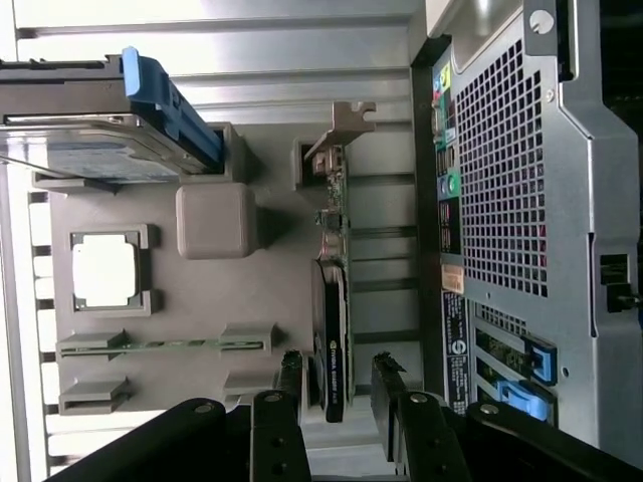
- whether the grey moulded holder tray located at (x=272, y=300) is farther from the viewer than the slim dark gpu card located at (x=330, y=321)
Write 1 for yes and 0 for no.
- 1
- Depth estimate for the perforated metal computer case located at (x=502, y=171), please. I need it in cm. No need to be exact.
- about 19 cm
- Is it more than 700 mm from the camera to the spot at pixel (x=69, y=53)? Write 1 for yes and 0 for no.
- 0
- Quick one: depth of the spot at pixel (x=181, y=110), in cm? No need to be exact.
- about 17 cm
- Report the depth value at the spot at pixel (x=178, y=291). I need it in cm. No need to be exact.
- about 29 cm
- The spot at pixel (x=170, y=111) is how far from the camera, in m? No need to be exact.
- about 0.16 m
